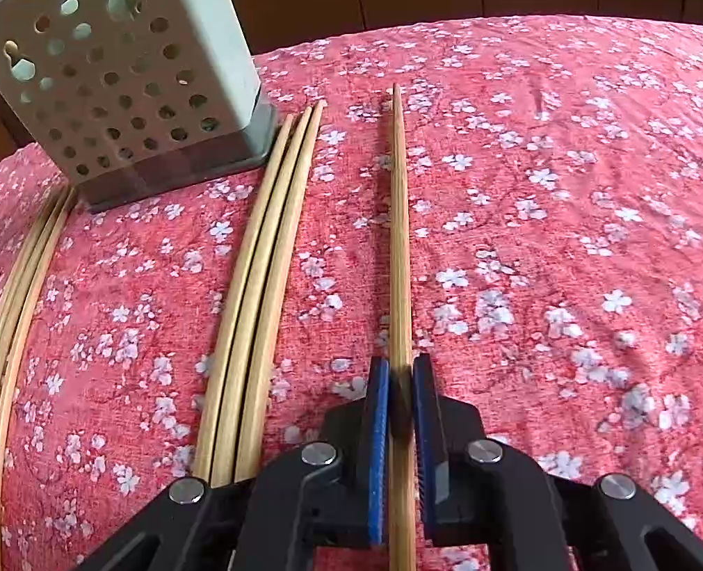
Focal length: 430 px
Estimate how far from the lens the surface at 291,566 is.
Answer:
52 mm
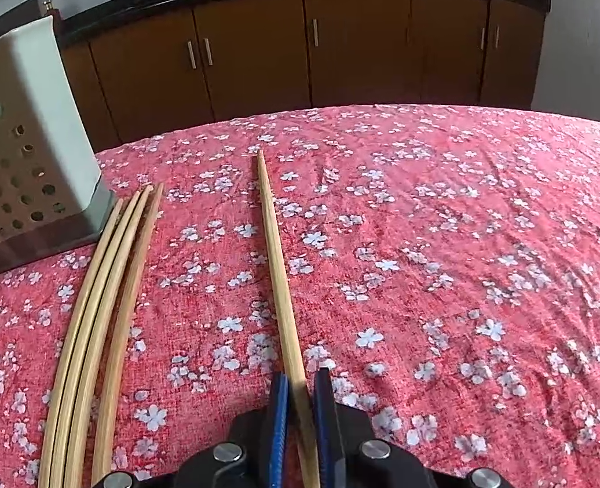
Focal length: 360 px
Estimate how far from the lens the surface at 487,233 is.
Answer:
186 mm
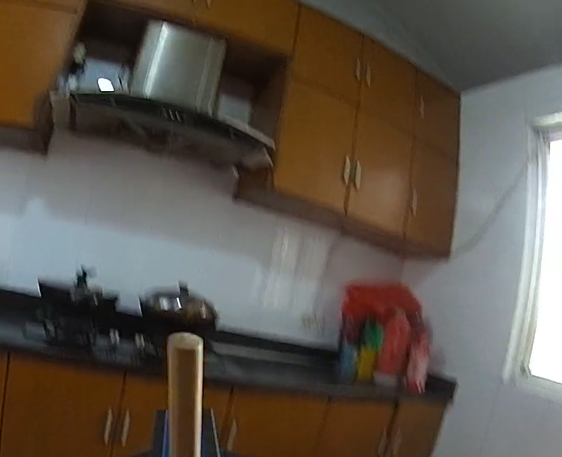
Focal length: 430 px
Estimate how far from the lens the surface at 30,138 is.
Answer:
1447 mm
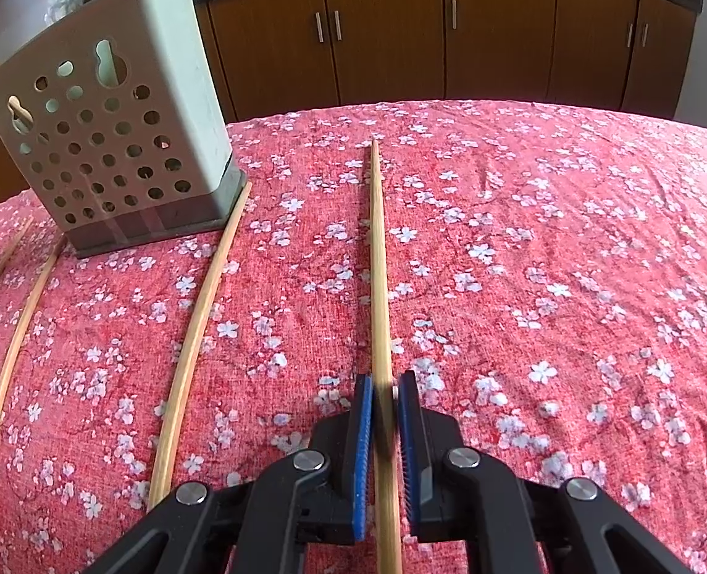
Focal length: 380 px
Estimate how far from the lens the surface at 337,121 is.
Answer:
273 mm
